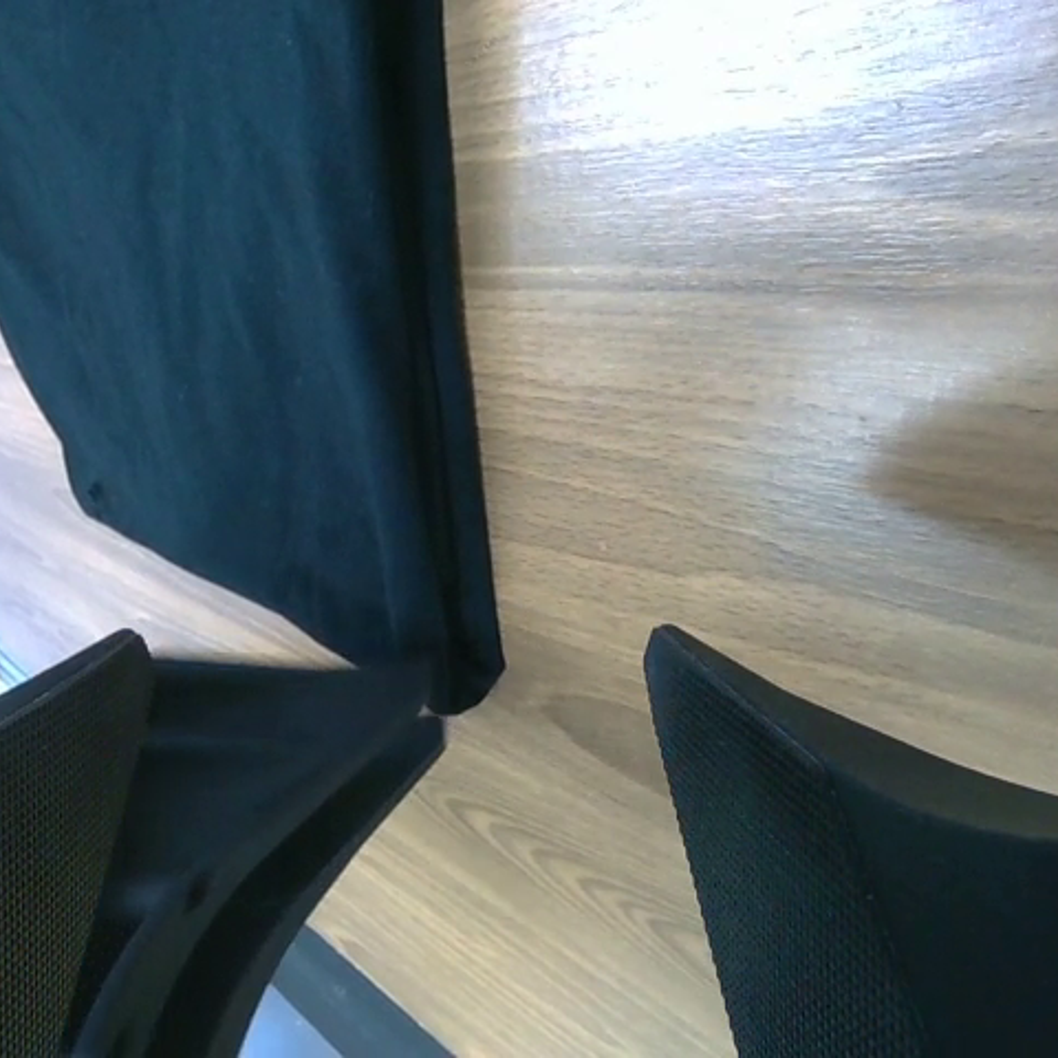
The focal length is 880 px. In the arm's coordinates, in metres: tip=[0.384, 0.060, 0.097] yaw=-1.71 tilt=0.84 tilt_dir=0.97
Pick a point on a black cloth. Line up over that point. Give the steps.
Black cloth: at (208, 188)
Going straight down, the gripper lands at: (648, 492)
Error right in the image: about -0.130 m
Error up in the image: about 0.055 m
Image right, in the arm's axes = (cos(yaw), sin(yaw)) = (cos(-1.71), sin(-1.71)) = (-0.139, -0.990)
Image up, in the arm's axes = (-sin(yaw), cos(yaw)) = (0.990, -0.139)
Move = error right * image right + error up * image up = -0.130 * (-0.139, -0.990) + 0.055 * (0.990, -0.139) = (0.073, 0.121) m
Goal = tip + move = (0.384, 0.060) + (0.073, 0.121) = (0.457, 0.181) m
Length of the move = sqrt(0.073^2 + 0.121^2) = 0.141 m
Lined up already (within 0.02 m)? 0.141 >= 0.02, so no
